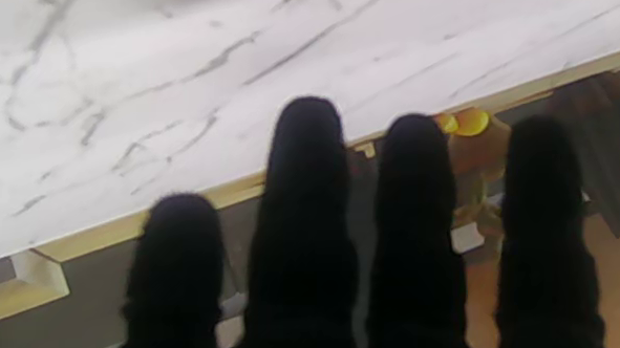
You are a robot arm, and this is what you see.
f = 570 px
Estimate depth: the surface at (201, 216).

~13.0 centimetres.

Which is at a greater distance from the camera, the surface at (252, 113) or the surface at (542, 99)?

The surface at (542, 99).

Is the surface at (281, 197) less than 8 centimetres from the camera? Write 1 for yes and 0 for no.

0

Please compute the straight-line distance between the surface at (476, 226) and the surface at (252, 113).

~43.8 centimetres.

